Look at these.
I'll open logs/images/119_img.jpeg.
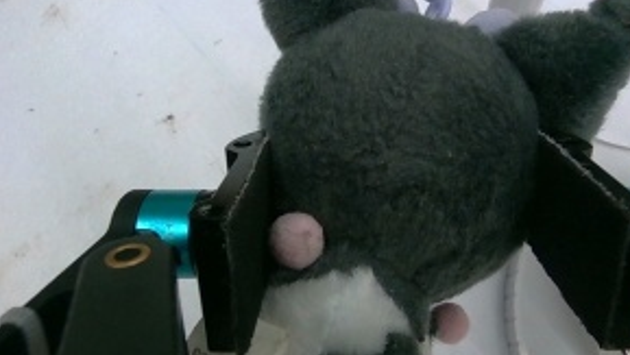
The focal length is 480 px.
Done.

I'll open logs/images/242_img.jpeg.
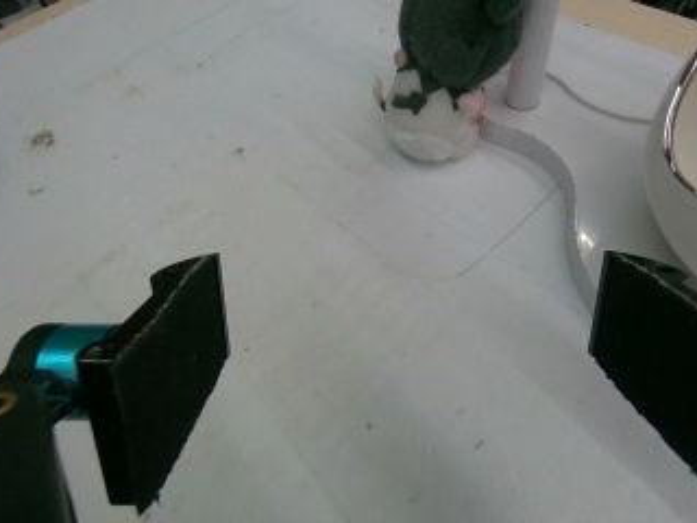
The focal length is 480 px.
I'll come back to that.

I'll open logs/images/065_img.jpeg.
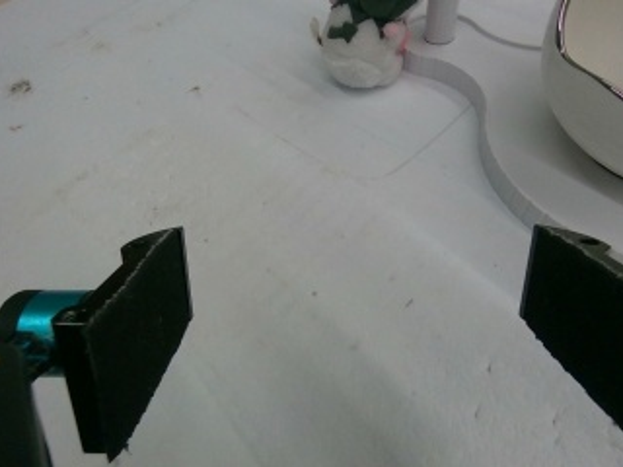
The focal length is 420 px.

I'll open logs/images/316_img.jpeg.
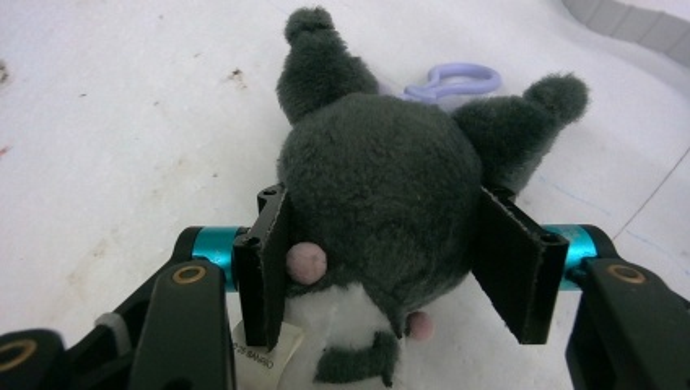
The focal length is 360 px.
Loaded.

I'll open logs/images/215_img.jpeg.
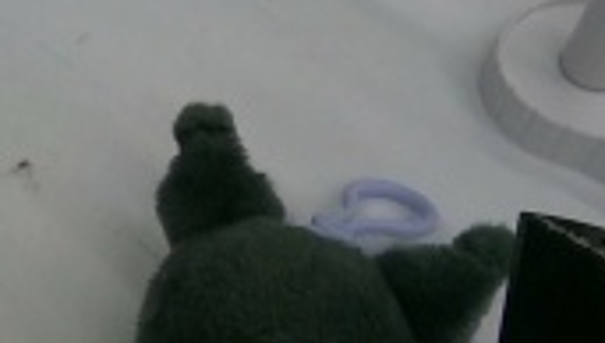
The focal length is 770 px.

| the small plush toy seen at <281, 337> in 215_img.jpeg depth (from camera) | 6.1 inches |
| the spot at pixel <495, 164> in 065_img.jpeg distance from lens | 8.8 inches |
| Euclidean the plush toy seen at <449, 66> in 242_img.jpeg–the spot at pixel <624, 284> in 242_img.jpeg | 6.4 inches |
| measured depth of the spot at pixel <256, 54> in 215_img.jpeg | 10.6 inches |
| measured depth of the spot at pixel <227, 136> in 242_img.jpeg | 12.5 inches |
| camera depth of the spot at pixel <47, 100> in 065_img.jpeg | 12.9 inches |
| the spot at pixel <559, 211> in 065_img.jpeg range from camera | 7.8 inches |
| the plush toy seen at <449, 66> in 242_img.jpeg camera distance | 8.8 inches |
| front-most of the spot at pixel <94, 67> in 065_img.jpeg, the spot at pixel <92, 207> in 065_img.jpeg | the spot at pixel <92, 207> in 065_img.jpeg |
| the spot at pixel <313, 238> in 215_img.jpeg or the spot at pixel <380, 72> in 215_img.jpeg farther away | the spot at pixel <380, 72> in 215_img.jpeg |
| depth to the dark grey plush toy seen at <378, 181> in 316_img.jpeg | 2.8 inches |
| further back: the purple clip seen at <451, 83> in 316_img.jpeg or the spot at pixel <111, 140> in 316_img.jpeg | the spot at pixel <111, 140> in 316_img.jpeg |
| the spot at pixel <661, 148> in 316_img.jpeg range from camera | 4.9 inches |
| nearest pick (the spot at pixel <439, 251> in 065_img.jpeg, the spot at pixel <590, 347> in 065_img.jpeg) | the spot at pixel <590, 347> in 065_img.jpeg |
